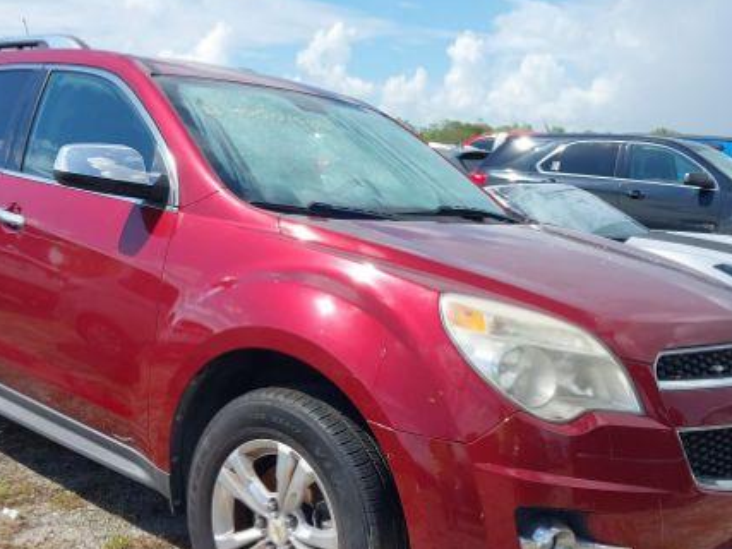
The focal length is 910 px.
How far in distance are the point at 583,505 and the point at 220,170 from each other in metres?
1.52

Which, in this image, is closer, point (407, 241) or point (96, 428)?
point (407, 241)

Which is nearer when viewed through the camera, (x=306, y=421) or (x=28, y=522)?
(x=306, y=421)

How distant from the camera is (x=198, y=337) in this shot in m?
2.66

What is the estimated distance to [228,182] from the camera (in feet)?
9.44

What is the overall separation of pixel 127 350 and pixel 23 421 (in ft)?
2.58

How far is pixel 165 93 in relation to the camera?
3177 mm

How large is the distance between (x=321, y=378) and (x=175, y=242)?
0.68m

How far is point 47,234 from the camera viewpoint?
323 centimetres

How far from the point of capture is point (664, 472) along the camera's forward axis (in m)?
2.20

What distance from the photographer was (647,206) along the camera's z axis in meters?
9.79

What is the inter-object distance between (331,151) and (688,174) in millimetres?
7076

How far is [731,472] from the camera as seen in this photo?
240 cm

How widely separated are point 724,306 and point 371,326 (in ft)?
3.62

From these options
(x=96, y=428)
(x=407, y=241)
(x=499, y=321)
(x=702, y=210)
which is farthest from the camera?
(x=702, y=210)

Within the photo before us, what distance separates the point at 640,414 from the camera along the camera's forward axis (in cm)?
220

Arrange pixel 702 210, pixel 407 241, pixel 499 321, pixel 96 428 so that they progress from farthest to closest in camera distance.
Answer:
1. pixel 702 210
2. pixel 96 428
3. pixel 407 241
4. pixel 499 321

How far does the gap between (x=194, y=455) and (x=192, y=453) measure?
147mm

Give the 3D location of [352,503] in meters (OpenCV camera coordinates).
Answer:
(-0.03, 0.57, 2.25)

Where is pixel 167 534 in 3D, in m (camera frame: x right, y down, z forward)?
(-0.73, 0.96, 3.35)

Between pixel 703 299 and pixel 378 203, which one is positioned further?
pixel 378 203

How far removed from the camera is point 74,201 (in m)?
3.19

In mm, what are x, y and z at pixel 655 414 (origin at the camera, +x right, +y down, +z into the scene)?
(710, 342, 2223)
